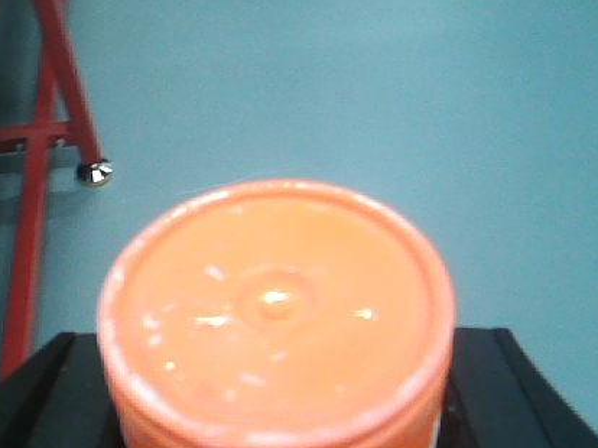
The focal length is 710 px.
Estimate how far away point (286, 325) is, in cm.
11.0
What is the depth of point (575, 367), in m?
1.265
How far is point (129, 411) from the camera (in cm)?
10.5
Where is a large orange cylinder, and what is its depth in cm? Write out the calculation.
Position in the image: (278, 334)
Opposite edges: (104, 366), (449, 366)
Size in the image = 449 − 104 = 345 px
Actual size ≈ 5.0 cm
Depth = focal length × actual size / size in the image = 710 × 5.0 / 345 = 10.3 cm
